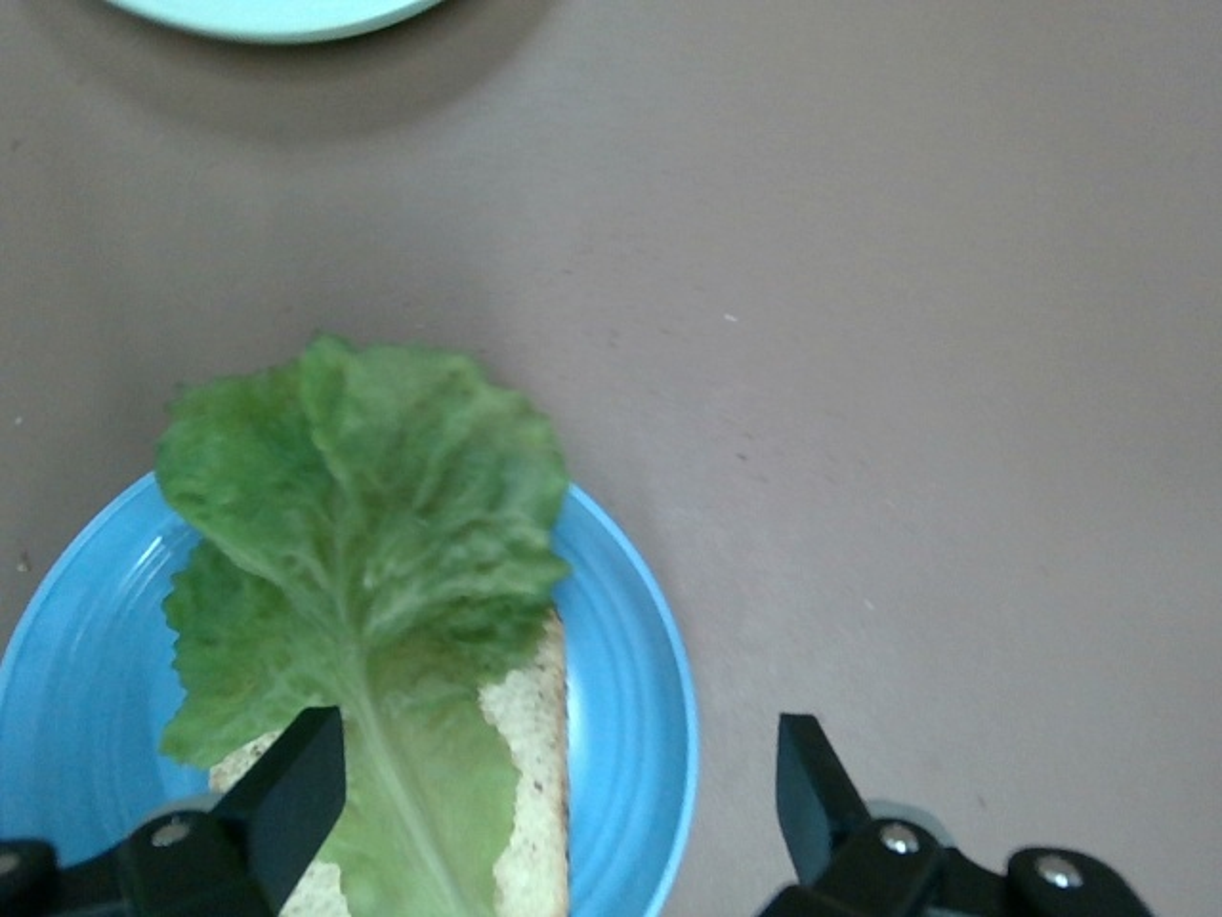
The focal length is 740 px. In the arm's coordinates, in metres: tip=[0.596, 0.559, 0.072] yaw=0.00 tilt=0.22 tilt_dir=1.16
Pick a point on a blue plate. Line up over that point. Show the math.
Blue plate: at (90, 692)
Going straight down, the gripper lands at: (560, 677)
Gap right in the picture ≈ -0.134 m
Gap up in the picture ≈ 0.000 m
Picture right, in the arm's axes = (cos(yaw), sin(yaw)) = (cos(0.00), sin(0.00)) = (1.000, 0.000)
Picture up, in the arm's axes = (-sin(yaw), cos(yaw)) = (0.000, 1.000)
Move = gap right * picture right + gap up * picture up = -0.134 * (1.000, 0.000) + 0.000 * (0.000, 1.000) = (-0.134, 0.000) m
Target = tip + move = (0.596, 0.559) + (-0.134, 0.000) = (0.462, 0.559) m
Distance to move = sqrt((-0.134)^2 + 0.000^2) = 0.134 m
Lined up before the move (within 0.02 m)? 0.134 >= 0.02, so no
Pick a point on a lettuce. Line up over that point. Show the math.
Lettuce: at (371, 495)
Going straight down, the gripper lands at: (560, 677)
Gap right in the picture ≈ -0.050 m
Gap up in the picture ≈ 0.054 m
Picture right, in the arm's axes = (cos(yaw), sin(yaw)) = (cos(0.00), sin(0.00)) = (1.000, 0.000)
Picture up, in the arm's axes = (-sin(yaw), cos(yaw)) = (0.000, 1.000)
Move = gap right * picture right + gap up * picture up = -0.050 * (1.000, 0.000) + 0.054 * (0.000, 1.000) = (-0.050, 0.054) m
Target = tip + move = (0.596, 0.559) + (-0.050, 0.054) = (0.546, 0.613) m
Distance to move = sqrt((-0.050)^2 + 0.054^2) = 0.074 m
Lined up before the move (within 0.02 m)? 0.074 >= 0.02, so no
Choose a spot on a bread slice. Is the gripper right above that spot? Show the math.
Bread slice: at (527, 711)
Going straight down, the gripper lands at: (560, 677)
Gap right in the picture ≈ -0.010 m
Gap up in the picture ≈ -0.009 m
Picture right, in the arm's axes = (cos(yaw), sin(yaw)) = (cos(0.00), sin(0.00)) = (1.000, 0.000)
Picture up, in the arm's axes = (-sin(yaw), cos(yaw)) = (0.000, 1.000)
Move = gap right * picture right + gap up * picture up = -0.010 * (1.000, 0.000) + (-0.009) * (0.000, 1.000) = (-0.010, -0.009) m
Target = tip + move = (0.596, 0.559) + (-0.010, -0.009) = (0.586, 0.550) m
Distance to move = sqrt((-0.010)^2 + (-0.009)^2) = 0.013 m
Lined up (within 0.02 m)? 0.013 < 0.02, so yes
